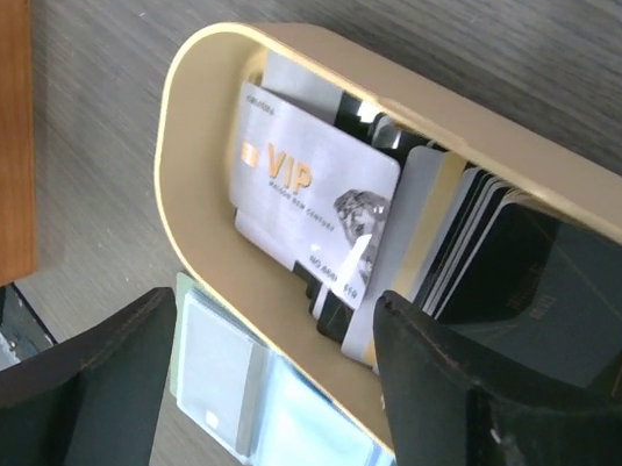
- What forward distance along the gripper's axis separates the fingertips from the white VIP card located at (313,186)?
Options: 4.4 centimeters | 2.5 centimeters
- 4.4 centimeters
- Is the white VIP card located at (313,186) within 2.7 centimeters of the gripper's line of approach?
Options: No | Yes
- Yes
